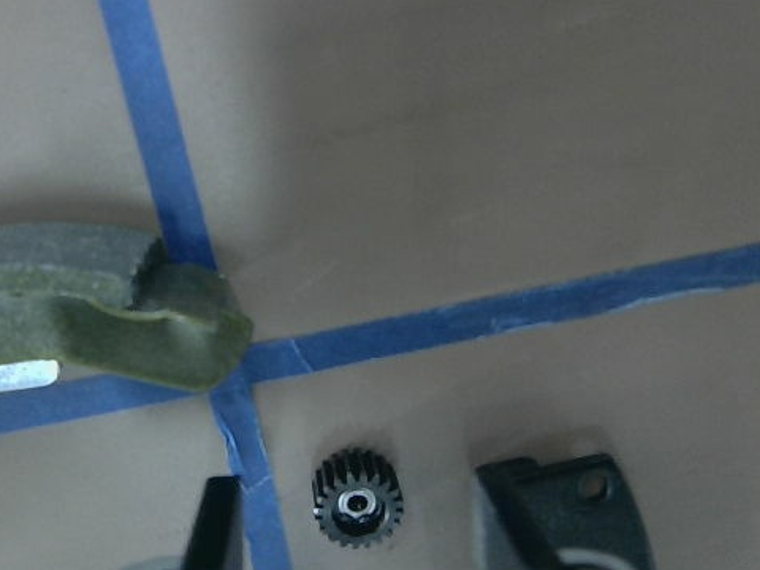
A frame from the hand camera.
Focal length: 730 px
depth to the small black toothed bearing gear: 18.6 cm
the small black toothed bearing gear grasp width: 2.3 cm
